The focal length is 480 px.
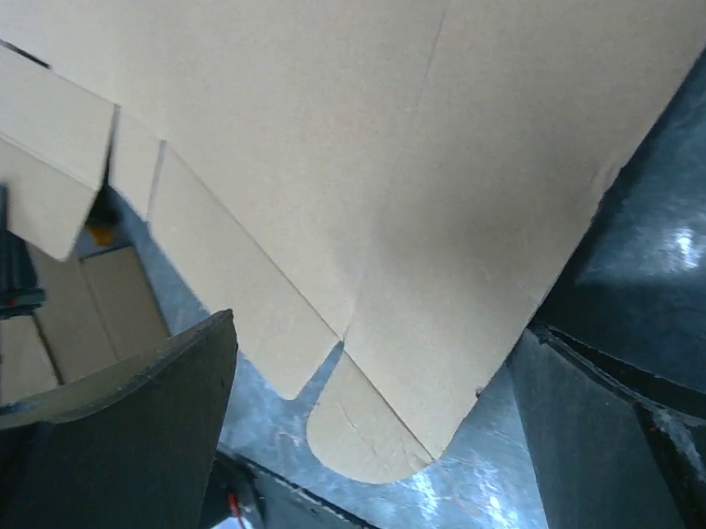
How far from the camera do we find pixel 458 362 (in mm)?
165

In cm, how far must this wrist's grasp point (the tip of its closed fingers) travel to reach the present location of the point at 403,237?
3.5

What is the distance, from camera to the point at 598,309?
0.124 metres

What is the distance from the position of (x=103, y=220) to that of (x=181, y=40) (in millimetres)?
469

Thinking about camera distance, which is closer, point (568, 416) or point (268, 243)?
point (568, 416)

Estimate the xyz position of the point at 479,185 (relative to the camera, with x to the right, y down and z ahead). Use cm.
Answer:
(3.7, -2.3, 13.6)

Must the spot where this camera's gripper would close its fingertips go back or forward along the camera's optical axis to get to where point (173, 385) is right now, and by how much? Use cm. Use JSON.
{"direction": "back", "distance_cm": 4.7}

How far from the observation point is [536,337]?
11.9 centimetres

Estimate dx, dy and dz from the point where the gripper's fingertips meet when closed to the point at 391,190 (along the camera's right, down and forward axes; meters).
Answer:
(0.008, -0.043, 0.017)

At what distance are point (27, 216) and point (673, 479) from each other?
417mm

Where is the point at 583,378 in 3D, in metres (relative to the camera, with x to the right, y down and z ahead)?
(0.045, 0.022, 0.091)

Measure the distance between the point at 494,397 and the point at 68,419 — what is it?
137 millimetres

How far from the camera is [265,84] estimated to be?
206mm

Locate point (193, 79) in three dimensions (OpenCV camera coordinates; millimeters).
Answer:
(-82, -96, 251)

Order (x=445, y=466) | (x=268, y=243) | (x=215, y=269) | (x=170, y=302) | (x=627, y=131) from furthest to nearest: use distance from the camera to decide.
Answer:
(x=170, y=302)
(x=215, y=269)
(x=268, y=243)
(x=445, y=466)
(x=627, y=131)

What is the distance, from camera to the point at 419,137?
0.490ft

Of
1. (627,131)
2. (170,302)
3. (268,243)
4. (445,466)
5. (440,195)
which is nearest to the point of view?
(627,131)

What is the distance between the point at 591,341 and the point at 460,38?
0.297ft

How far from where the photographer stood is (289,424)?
0.353 meters

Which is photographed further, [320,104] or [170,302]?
[170,302]

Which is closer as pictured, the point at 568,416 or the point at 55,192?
the point at 568,416

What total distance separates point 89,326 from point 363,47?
544 millimetres

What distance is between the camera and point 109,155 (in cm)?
34.4

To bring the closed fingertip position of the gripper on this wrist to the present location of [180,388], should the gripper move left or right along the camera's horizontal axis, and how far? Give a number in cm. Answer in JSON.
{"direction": "left", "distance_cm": 4.4}

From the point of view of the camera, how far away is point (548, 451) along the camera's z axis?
0.111m

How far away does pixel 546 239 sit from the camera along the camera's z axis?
125 mm

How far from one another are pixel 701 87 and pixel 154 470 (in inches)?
5.21
